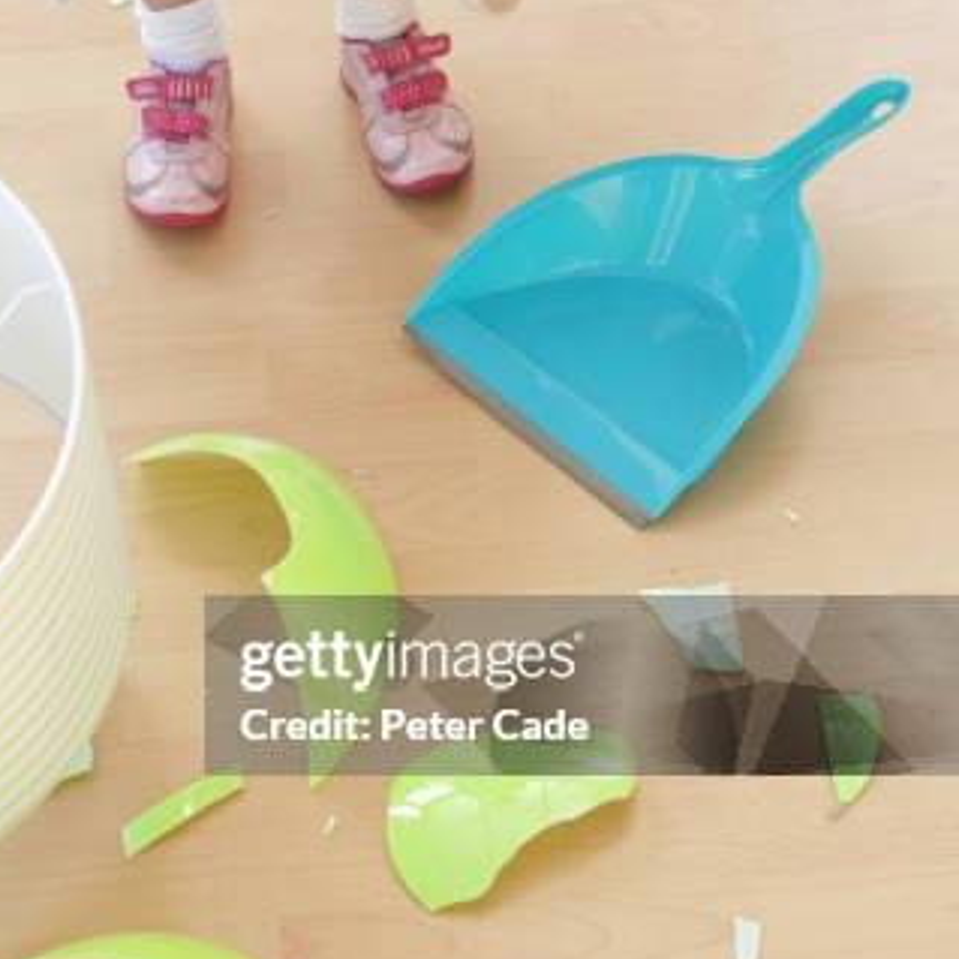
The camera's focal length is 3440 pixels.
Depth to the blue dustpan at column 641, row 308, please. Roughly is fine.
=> Approximately 216 centimetres.
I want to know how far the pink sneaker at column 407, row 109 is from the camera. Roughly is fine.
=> Roughly 222 centimetres.
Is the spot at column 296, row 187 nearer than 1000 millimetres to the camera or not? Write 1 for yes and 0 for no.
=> 0
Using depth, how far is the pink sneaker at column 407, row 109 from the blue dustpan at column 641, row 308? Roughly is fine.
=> 20 centimetres or so.
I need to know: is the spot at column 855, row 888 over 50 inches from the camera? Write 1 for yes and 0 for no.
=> 1
